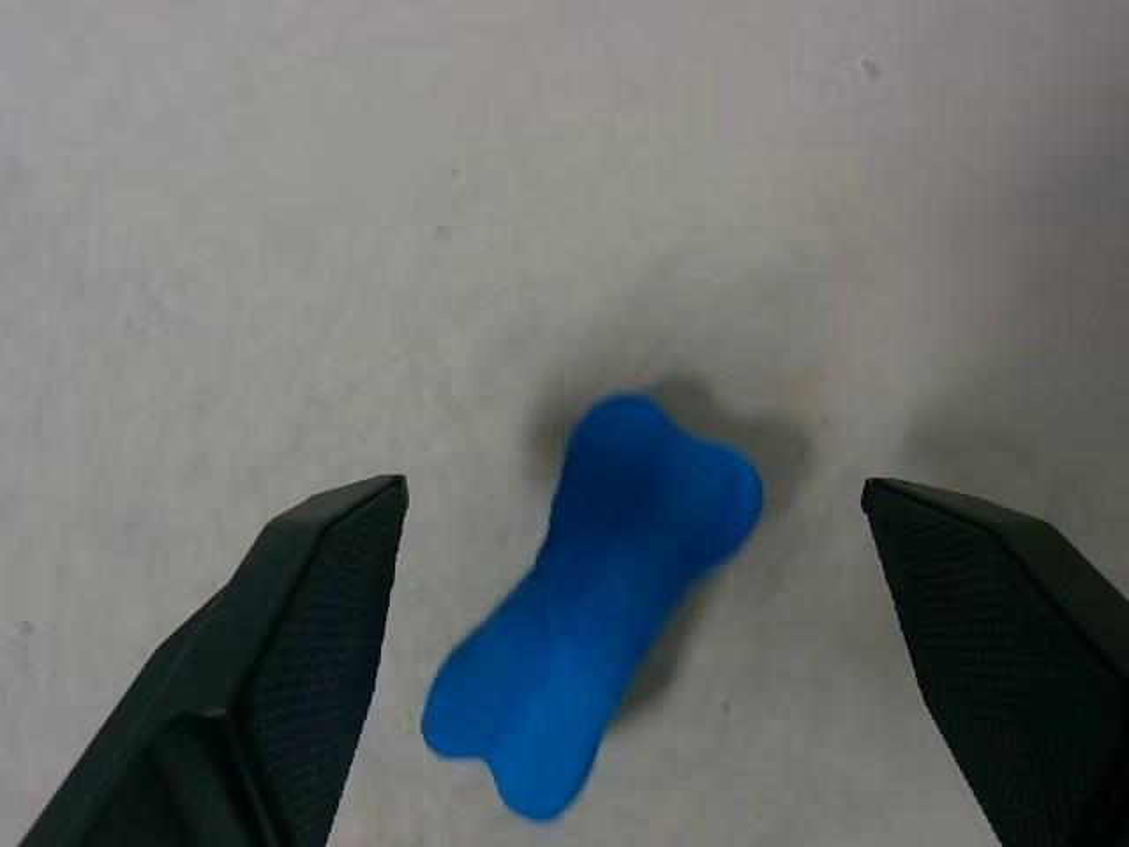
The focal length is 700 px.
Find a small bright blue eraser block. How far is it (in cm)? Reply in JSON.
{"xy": [657, 503], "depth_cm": 10.5}
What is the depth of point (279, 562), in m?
0.069
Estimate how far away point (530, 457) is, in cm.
12.9
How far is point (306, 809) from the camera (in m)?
0.067
